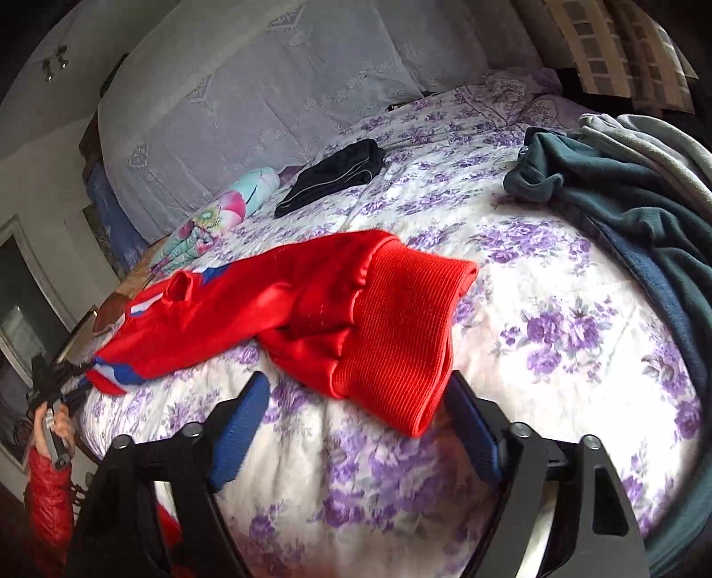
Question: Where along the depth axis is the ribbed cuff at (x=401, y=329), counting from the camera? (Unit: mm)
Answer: 121

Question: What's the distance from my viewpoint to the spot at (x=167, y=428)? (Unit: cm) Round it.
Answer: 18

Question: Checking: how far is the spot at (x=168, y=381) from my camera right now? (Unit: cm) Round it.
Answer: 23

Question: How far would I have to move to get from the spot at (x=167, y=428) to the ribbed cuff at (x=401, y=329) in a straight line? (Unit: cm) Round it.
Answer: 22

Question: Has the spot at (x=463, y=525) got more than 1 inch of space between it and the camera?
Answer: yes

